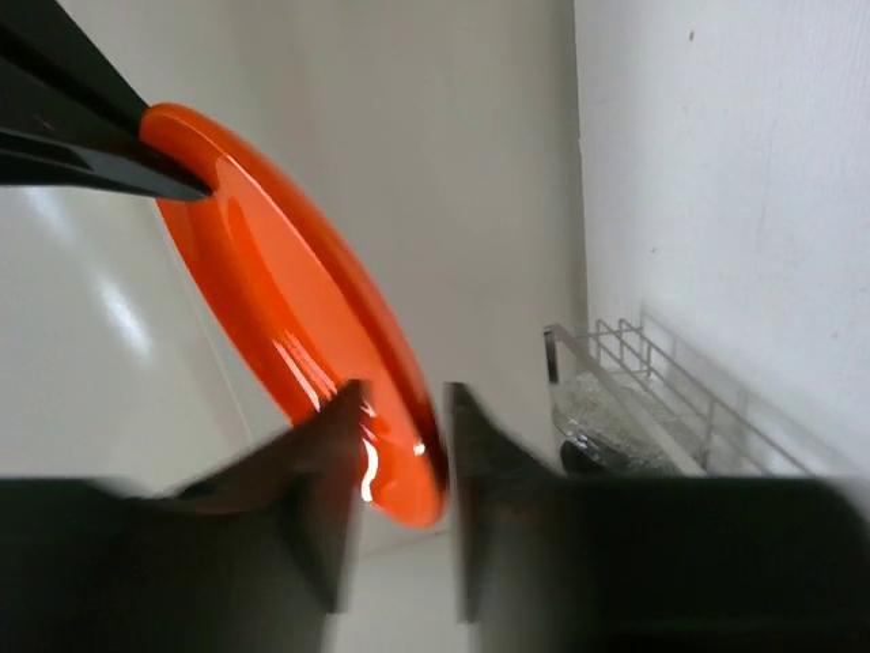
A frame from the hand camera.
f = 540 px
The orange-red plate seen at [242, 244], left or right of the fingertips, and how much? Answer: Left 6.4 cm.
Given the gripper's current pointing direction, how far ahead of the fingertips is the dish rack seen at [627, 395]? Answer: 19.5 cm.
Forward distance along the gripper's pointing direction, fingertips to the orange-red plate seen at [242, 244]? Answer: 7.2 cm.
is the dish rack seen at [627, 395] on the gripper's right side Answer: Yes.
